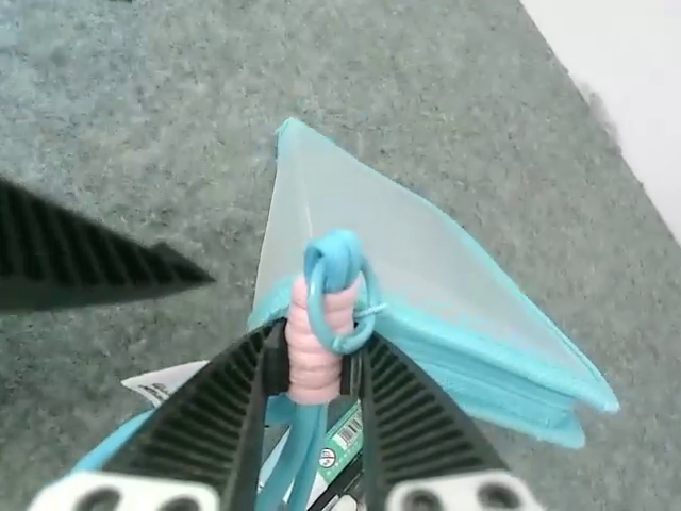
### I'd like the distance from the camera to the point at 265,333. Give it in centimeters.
12.8

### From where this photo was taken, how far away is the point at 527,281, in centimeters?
35.3

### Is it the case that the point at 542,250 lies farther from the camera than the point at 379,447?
Yes

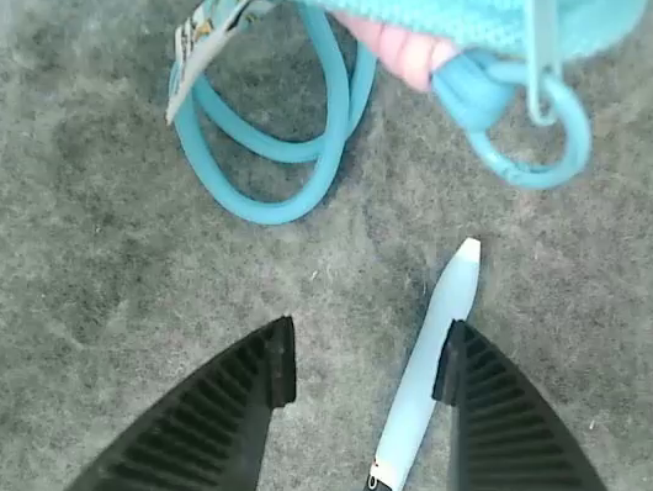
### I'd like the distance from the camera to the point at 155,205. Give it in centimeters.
15.7

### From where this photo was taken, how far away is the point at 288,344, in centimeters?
12.3

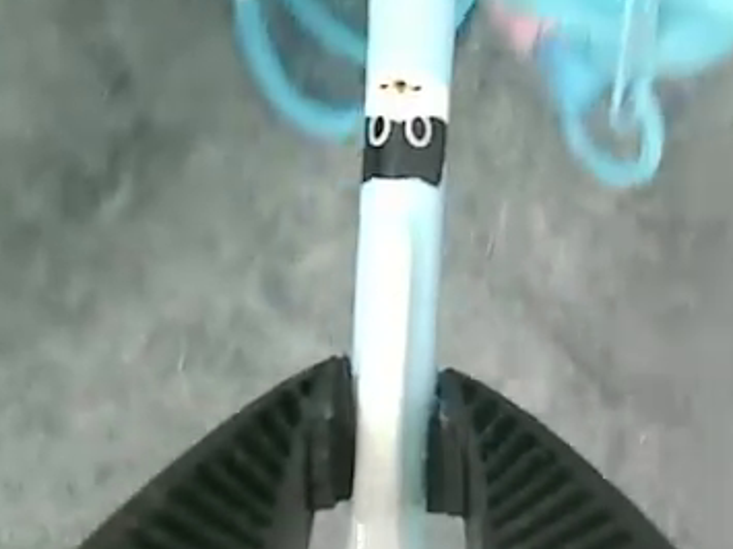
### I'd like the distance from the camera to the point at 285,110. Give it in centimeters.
21.2

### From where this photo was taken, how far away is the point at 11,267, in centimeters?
22.8

